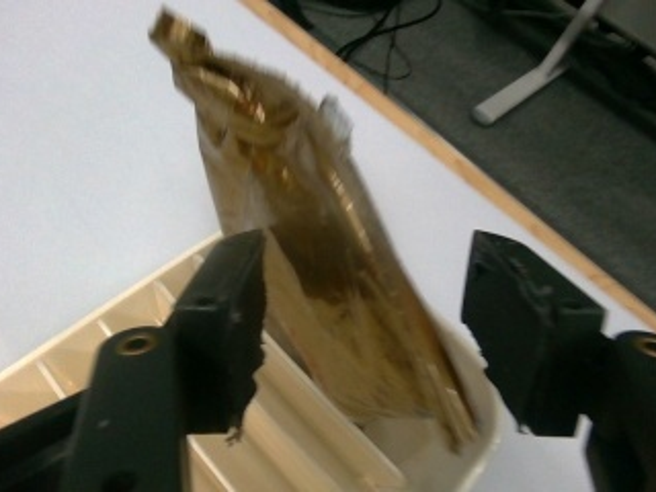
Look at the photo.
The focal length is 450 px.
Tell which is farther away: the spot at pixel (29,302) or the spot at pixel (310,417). The spot at pixel (29,302).
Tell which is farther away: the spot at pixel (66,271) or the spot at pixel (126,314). The spot at pixel (66,271).
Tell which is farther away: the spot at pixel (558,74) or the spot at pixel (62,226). The spot at pixel (558,74).
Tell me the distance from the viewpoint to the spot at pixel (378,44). 1.528 m.
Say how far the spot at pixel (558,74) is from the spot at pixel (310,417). 1.781 m.
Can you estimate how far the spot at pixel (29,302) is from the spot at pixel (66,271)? 0.024 m.
